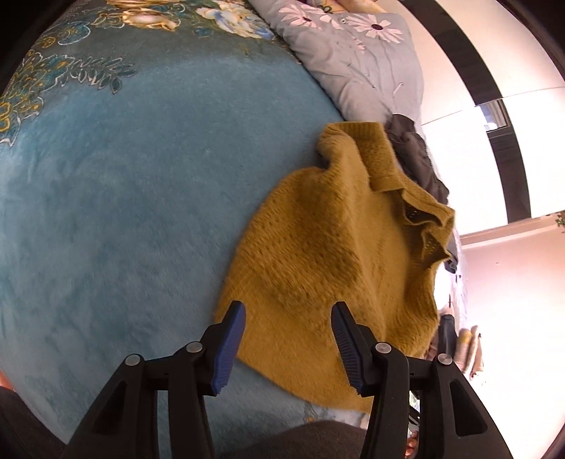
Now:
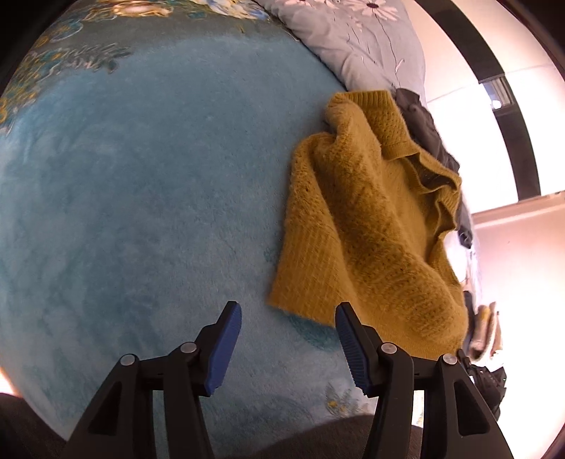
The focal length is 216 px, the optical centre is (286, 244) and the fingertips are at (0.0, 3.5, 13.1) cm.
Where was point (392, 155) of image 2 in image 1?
[378, 188]
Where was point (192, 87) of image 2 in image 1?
[193, 117]
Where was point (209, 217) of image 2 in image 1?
[205, 252]
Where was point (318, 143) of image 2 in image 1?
[307, 176]
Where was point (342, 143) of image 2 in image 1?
[330, 179]
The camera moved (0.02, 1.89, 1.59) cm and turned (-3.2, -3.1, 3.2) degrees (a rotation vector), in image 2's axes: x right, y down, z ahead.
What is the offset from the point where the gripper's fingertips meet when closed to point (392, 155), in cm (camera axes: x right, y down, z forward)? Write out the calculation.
Match in image 1: (378, 188)
Lens distortion: too large to triangulate
Estimated depth ~ 26.6 cm
Right of the camera ~ 15.2 cm
Down from the camera ~ -12.7 cm
Offset = (right, down, depth) - fingertips = (15.2, -12.7, 26.6) - (0.0, 3.5, 13.1) = (15.2, -16.2, 13.5) cm
If I closed now, would that point be between the fingertips? no
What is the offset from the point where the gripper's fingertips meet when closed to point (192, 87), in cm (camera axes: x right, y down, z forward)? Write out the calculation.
Match in image 1: (193, 117)
Lens distortion: too large to triangulate
Estimated depth ~ 13.9 cm
Right of the camera ~ -8.3 cm
Down from the camera ~ -13.8 cm
Offset = (right, down, depth) - fingertips = (-8.3, -13.8, 13.9) - (0.0, 3.5, 13.1) = (-8.3, -17.3, 0.8) cm
If I closed now, would that point be between the fingertips? no
